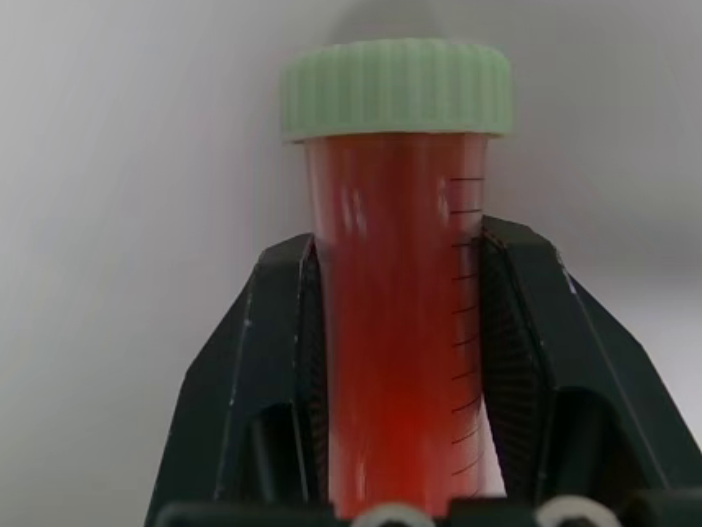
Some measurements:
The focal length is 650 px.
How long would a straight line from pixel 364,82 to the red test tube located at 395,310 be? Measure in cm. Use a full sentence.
A straight line from pixel 364,82 to the red test tube located at 395,310 would be 3.0 cm long.
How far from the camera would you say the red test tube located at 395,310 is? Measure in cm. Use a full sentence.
Relative to the camera, the red test tube located at 395,310 sits at a depth of 8.6 cm.
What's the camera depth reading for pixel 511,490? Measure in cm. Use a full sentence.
From the lens, pixel 511,490 is about 8.2 cm away.
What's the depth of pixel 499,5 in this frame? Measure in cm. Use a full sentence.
Pixel 499,5 lies at roughly 10.0 cm from the camera.
